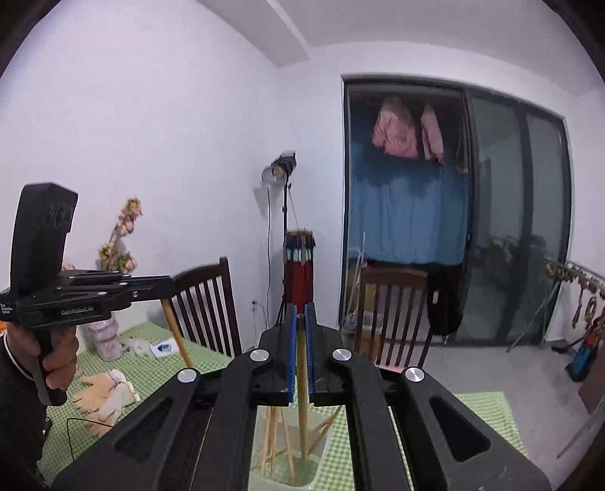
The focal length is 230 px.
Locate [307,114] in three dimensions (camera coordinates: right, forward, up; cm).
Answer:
(5.4, 170.4, 112.8)

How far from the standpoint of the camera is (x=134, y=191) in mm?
772

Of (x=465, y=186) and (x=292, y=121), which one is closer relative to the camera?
(x=292, y=121)

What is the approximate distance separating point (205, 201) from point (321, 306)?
1308mm

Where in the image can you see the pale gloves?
(105, 392)

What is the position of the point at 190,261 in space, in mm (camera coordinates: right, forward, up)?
(-583, 1137, -62)

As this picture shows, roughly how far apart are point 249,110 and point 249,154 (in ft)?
1.137

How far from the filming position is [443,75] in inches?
48.41

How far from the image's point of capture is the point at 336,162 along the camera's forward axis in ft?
5.651

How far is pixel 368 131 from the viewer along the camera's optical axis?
2.589 m

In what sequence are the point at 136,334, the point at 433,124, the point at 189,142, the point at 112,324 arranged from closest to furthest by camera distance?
the point at 112,324
the point at 136,334
the point at 189,142
the point at 433,124

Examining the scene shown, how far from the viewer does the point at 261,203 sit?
176.1 cm

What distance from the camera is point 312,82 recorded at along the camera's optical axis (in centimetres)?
164.1

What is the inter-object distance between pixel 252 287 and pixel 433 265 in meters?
2.364

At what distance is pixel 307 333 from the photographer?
0.098 meters

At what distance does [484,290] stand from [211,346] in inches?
87.15

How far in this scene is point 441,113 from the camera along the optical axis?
193.6cm

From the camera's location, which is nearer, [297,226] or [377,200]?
[297,226]
